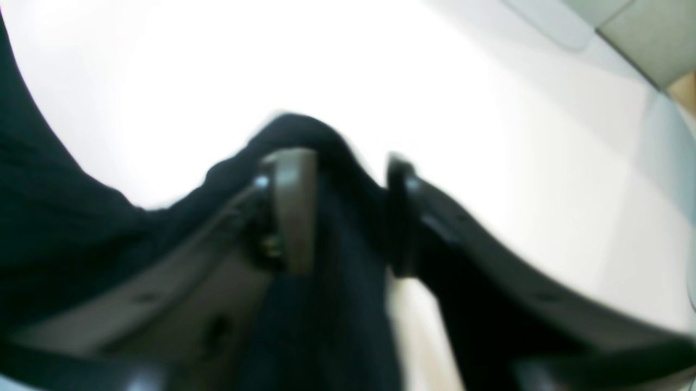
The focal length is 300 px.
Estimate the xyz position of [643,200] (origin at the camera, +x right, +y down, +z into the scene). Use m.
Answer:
(0.280, 0.004, 0.280)

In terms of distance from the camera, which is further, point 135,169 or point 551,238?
point 551,238

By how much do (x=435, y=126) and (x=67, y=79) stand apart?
0.814ft

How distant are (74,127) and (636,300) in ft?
1.39

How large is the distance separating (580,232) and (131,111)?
0.34 meters

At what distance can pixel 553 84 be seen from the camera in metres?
0.29

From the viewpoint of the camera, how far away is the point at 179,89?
19.3 cm

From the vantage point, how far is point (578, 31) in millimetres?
317

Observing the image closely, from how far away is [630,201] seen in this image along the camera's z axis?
10.81 inches

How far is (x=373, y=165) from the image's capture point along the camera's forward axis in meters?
0.22

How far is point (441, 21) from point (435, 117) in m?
0.10

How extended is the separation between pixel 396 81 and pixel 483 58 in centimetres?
9.9

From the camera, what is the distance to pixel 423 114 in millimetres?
240

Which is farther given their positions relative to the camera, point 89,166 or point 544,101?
point 544,101

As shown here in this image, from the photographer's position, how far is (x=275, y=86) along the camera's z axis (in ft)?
0.69

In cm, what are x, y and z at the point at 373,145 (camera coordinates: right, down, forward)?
(1.8, -3.8, 22.0)

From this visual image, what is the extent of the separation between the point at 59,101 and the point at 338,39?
0.614 ft

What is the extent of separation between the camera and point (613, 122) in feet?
0.98

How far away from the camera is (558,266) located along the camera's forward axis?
0.765ft

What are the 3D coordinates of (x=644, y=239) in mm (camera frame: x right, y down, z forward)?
(267, 39, 266)
